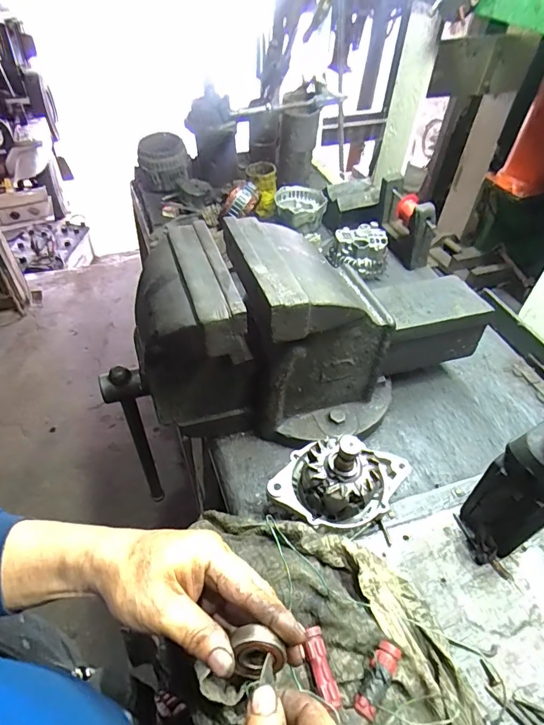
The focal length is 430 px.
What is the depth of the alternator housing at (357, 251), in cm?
92.5
